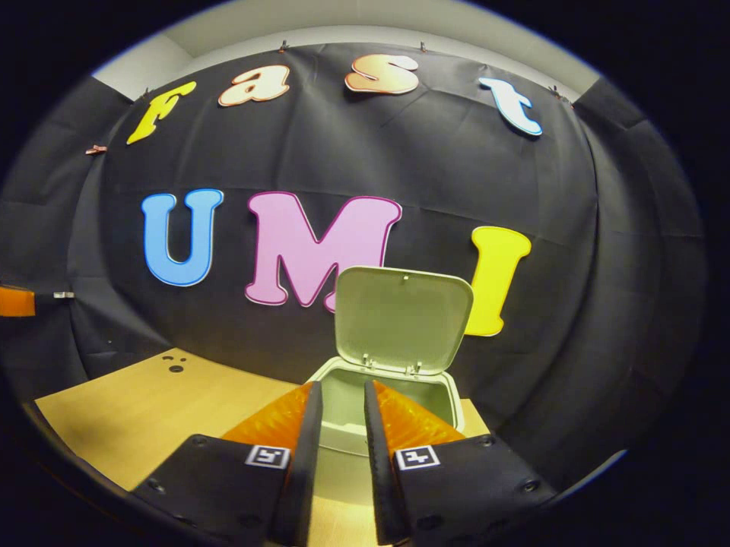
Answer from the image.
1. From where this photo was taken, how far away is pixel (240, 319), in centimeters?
58.9 cm.
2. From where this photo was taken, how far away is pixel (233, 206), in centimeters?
50.6 cm.
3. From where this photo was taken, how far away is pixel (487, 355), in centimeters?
56.7 cm.
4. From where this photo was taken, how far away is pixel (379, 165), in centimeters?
48.3 cm.
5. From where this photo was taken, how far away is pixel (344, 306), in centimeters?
37.5 cm.
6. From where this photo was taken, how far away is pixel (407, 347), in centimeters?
36.6 cm.
